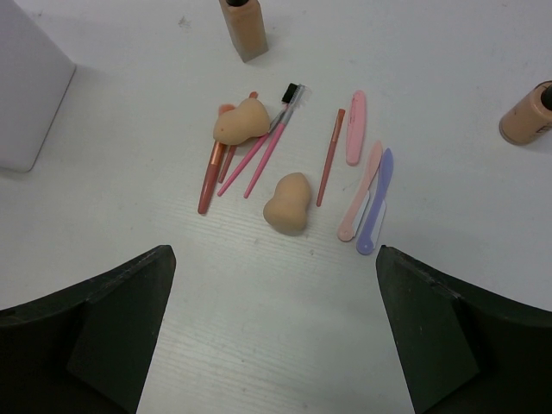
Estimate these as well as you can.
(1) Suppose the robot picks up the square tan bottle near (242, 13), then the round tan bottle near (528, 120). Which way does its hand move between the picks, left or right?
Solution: right
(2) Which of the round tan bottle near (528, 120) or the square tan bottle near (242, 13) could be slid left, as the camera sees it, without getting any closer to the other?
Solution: the square tan bottle
